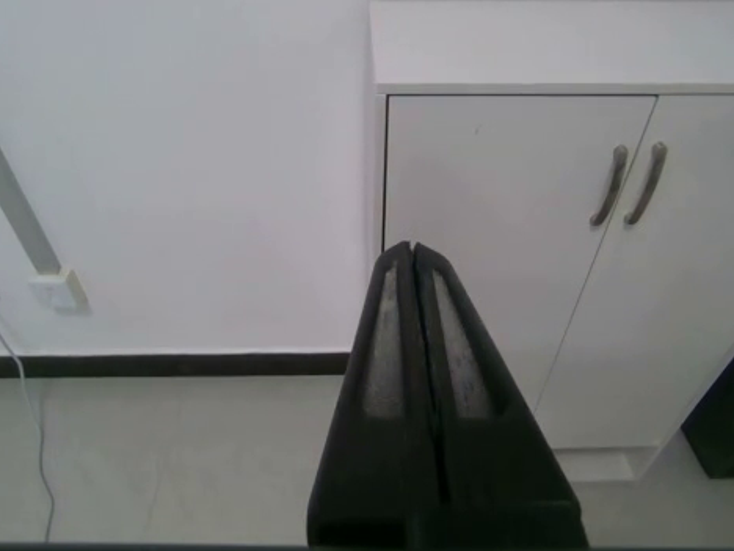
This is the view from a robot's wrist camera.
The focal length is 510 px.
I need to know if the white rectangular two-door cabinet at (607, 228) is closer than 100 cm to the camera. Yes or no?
Yes.
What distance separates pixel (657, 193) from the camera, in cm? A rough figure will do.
50 cm.
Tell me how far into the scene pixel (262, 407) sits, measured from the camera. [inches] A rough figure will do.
40 in.
